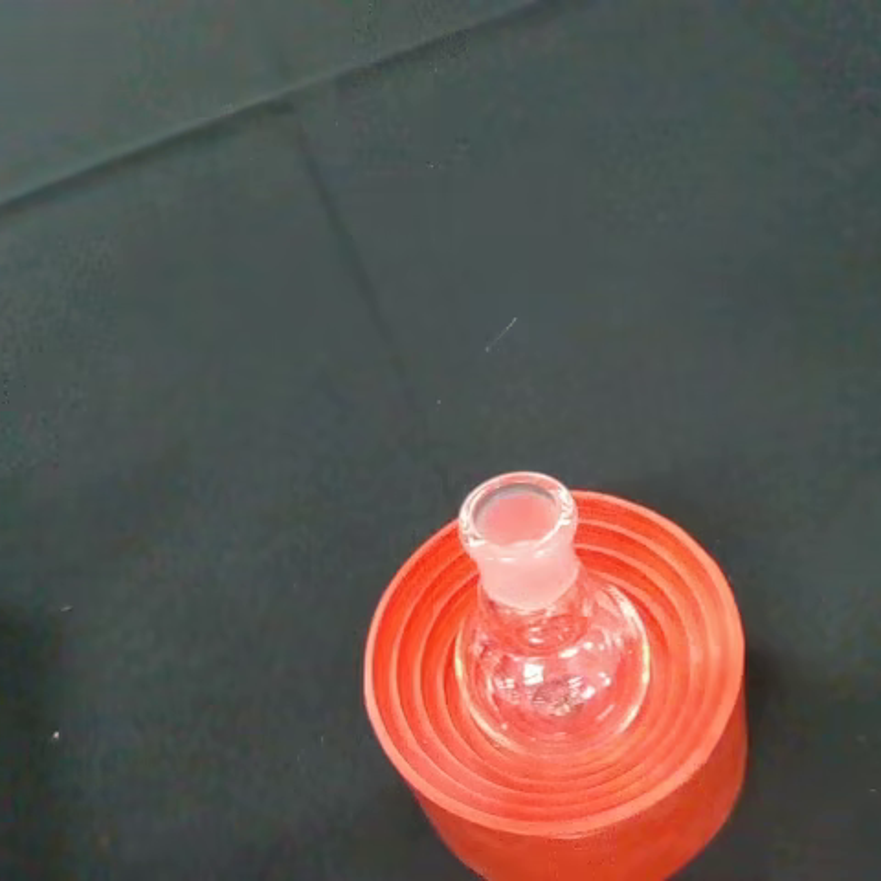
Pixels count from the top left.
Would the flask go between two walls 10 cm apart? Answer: yes
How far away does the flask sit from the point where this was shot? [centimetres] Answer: 26.4 cm
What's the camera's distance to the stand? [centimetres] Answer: 28.1 cm
